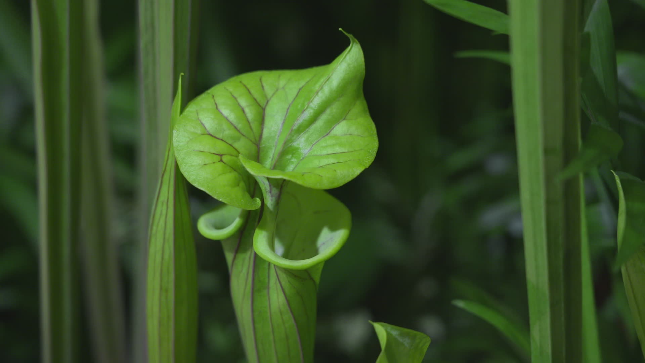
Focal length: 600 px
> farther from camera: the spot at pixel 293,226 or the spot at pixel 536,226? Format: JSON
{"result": "spot at pixel 293,226"}
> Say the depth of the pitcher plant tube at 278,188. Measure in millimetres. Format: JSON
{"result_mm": 244}
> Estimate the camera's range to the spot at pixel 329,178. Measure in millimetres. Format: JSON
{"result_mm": 219}
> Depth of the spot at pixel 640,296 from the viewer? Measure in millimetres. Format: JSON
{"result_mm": 220}
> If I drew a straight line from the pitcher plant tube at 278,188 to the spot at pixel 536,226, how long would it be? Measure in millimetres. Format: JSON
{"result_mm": 100}
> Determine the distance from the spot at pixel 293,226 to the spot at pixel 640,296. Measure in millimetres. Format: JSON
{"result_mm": 140}
